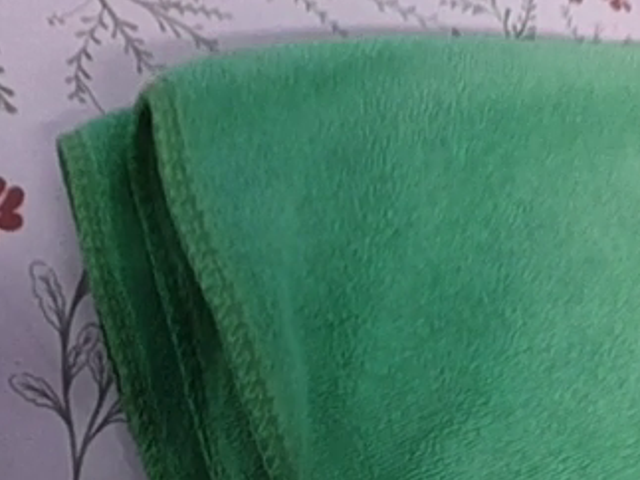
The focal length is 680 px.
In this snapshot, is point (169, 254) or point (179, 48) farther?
point (179, 48)

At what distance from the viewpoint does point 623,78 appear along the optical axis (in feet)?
0.615

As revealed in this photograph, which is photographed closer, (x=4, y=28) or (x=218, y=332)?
(x=218, y=332)

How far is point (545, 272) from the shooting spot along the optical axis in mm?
167

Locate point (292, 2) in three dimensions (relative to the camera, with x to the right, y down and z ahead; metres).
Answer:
(-0.009, -0.072, 0.198)

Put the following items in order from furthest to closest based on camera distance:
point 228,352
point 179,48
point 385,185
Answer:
point 179,48
point 385,185
point 228,352

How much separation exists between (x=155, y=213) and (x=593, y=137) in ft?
0.405

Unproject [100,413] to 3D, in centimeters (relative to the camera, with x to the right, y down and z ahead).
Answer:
(-5.0, 3.8, 14.3)

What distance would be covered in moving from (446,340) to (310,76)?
0.069m

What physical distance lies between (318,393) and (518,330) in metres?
0.054

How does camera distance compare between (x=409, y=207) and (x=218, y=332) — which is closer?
(x=218, y=332)

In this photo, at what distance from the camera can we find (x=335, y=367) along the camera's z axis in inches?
5.59

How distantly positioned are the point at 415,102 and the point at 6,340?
112mm

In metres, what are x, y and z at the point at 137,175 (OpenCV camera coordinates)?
(-0.041, -0.015, 0.148)

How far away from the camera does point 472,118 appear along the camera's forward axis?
169mm

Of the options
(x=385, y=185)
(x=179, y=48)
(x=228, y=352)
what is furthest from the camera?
(x=179, y=48)

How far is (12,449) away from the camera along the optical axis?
0.136 metres

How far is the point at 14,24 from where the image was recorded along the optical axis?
0.173m

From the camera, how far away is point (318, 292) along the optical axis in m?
0.145

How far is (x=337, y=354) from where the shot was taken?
143mm

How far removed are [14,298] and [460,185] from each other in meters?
0.111

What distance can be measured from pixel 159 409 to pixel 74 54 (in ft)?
0.327

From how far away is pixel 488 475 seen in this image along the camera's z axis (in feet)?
0.473
